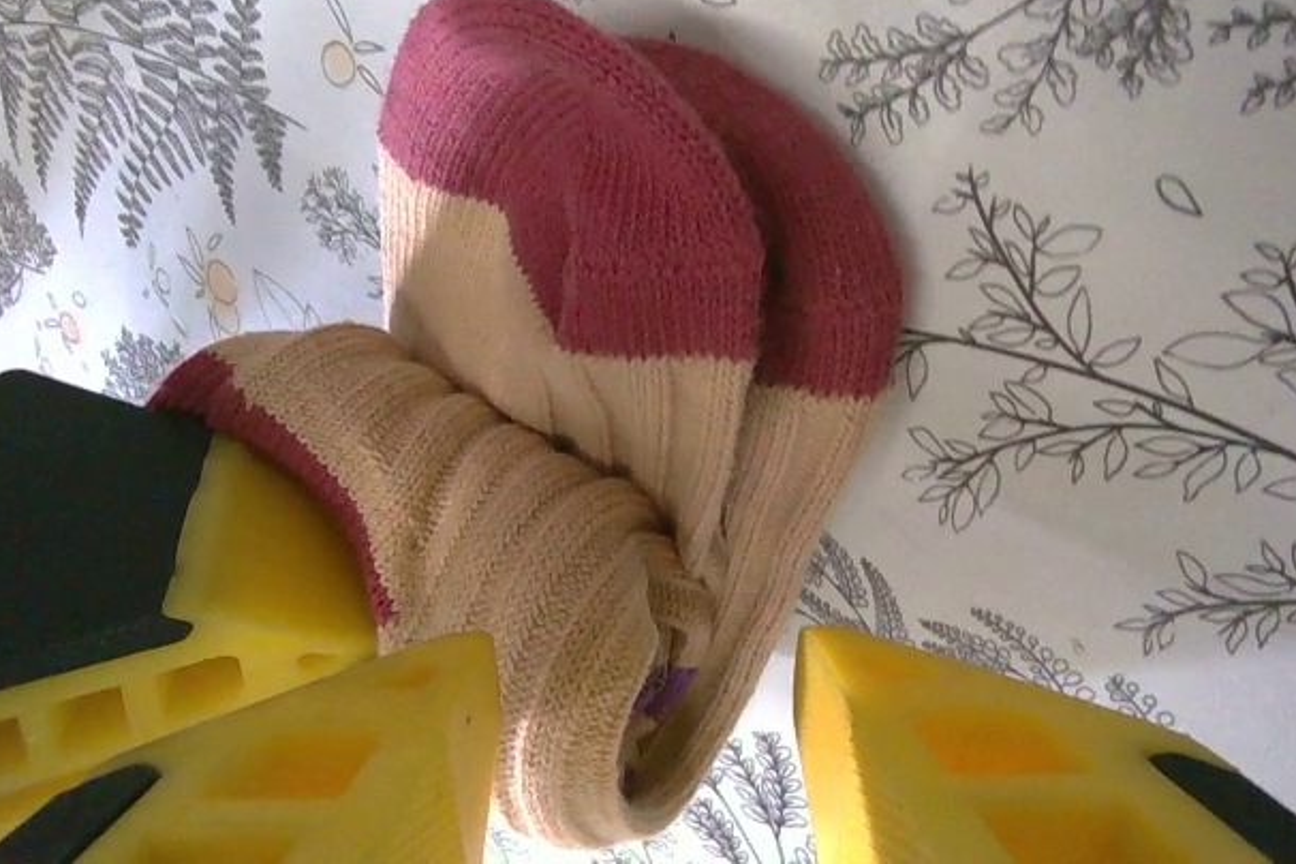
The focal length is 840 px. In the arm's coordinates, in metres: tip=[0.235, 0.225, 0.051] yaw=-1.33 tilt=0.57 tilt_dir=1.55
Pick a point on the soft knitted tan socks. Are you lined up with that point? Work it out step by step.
Soft knitted tan socks: at (589, 330)
Spot straight below the gripper: (752, 552)
Error right in the picture ≈ -0.021 m
Error up in the picture ≈ 0.031 m
Picture right, in the arm's axes = (cos(yaw), sin(yaw)) = (cos(-1.33), sin(-1.33)) = (0.238, -0.971)
Picture up, in the arm's axes = (-sin(yaw), cos(yaw)) = (0.971, 0.238)
Move = error right * picture right + error up * picture up = -0.021 * (0.238, -0.971) + 0.031 * (0.971, 0.238) = (0.025, 0.028) m
Target = tip + move = (0.235, 0.225) + (0.025, 0.028) = (0.260, 0.253) m
Distance to move = sqrt(0.025^2 + 0.028^2) = 0.038 m
Lined up (within 0.02 m)? 0.038 >= 0.02, so no
